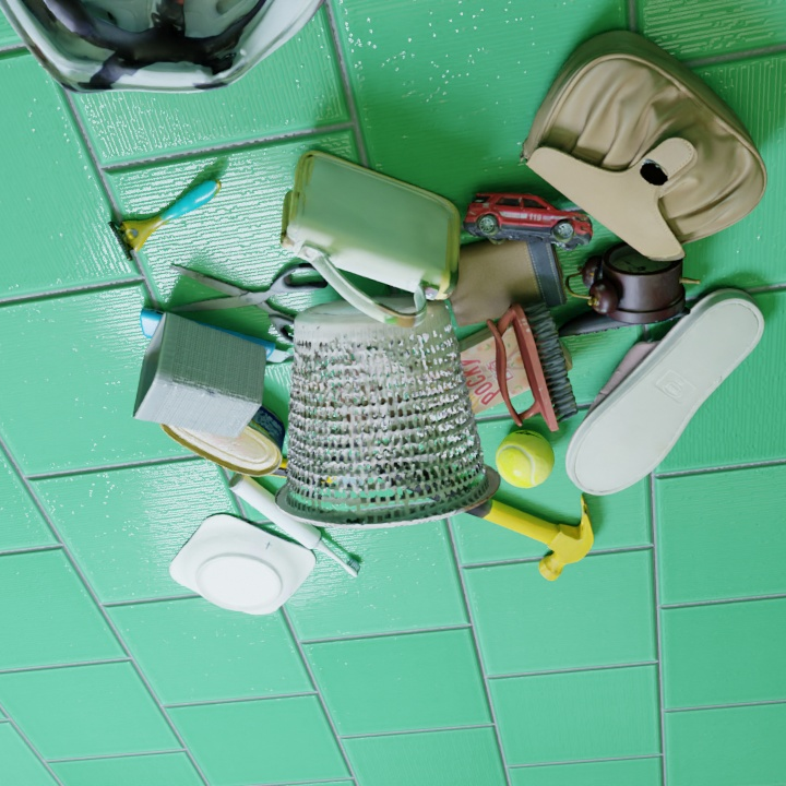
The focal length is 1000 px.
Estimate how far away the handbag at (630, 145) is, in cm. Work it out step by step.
Opposite edges: (558, 71), (746, 215)
Physical size across the view ~ 20.6 cm
Size in pixels = sqrt((746 - 558)**2 + (215 - 71)**2) = 237 px
Distance from the camera = focal length * physical size / size in pixels = 1000 * 20.6 / 237 = 86.9 cm
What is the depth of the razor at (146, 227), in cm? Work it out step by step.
Opposite edges: (118, 239), (221, 187)
Physical size across the view ~ 11.1 cm
Size in pixels = sqrt((221 - 118)**2 + (239 - 187)**2) = 115 px
Distance from the camera = focal length * physical size / size in pixels = 1000 * 11.1 / 115 = 96.5 cm
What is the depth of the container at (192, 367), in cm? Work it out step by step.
Opposite edges: (142, 363), (263, 388)
Physical size across the view ~ 12.8 cm
Size in pixels = sqrt((263 - 142)**2 + (388 - 363)**2) = 124 px
Distance from the camera = focal length * physical size / size in pixels = 1000 * 12.8 / 124 = 103.2 cm
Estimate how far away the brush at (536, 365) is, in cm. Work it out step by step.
Opposite edges: (524, 306), (551, 431)
Physical size across the view ~ 12.9 cm
Size in pixels = sqrt((551 - 524)**2 + (431 - 306)**2) = 128 px
Distance from the camera = focal length * physical size / size in pixels = 1000 * 12.9 / 128 = 100.8 cm
